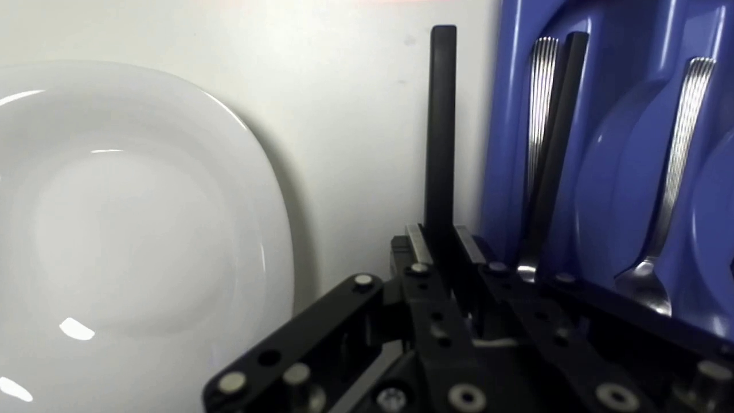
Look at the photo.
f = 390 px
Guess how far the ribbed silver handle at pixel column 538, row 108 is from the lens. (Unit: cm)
roughly 21.6 cm
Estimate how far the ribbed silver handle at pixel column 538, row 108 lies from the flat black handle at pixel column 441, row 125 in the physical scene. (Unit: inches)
roughly 3.3 in
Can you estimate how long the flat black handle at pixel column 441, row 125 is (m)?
roughly 0.090 m
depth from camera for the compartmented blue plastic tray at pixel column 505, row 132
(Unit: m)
roughly 0.184 m
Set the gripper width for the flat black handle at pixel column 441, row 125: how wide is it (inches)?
roughly 0.5 in
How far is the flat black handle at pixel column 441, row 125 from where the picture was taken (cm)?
roughly 16.6 cm
